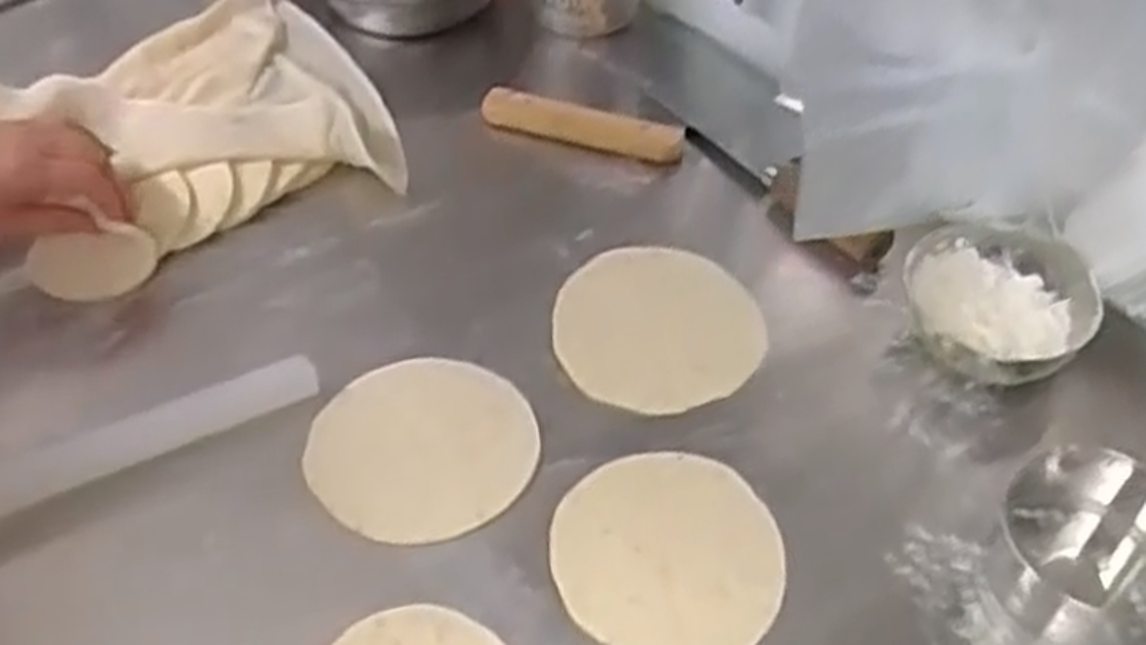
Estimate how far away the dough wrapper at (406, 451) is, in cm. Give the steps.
Edges: (302, 454), (541, 454)
Physical size ≈ 13.8 cm
Size in pixels = 541 - 302 = 239 px
Focal length ≈ 1180 px
Depth = focal length * physical size / size in pixels = 1180 * 13.8 / 239 = 68.1 cm
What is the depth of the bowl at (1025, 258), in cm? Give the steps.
Edges: (909, 303), (1103, 303)
Physical size ≈ 11.6 cm
Size in pixels = 1103 - 909 = 194 px
Depth = focal length * physical size / size in pixels = 1180 * 11.6 / 194 = 70.6 cm
